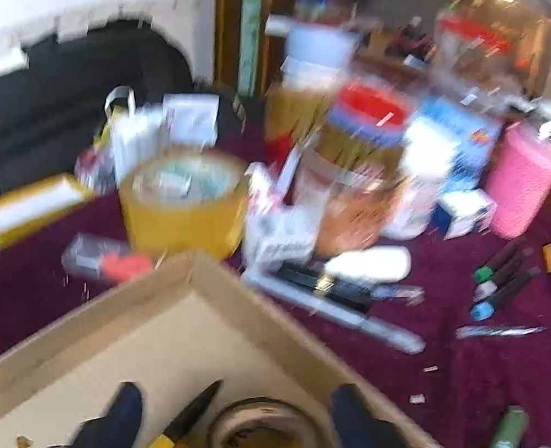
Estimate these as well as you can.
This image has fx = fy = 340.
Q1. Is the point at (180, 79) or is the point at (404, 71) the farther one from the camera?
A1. The point at (180, 79).

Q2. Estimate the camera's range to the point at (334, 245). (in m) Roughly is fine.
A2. ~0.27 m.

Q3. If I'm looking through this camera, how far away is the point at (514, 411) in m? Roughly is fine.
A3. ~0.17 m.

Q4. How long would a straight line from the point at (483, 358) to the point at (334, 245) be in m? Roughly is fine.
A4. ~0.16 m.

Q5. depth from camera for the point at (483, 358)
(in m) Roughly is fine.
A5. ~0.22 m.

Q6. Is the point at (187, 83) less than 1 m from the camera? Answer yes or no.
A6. No.

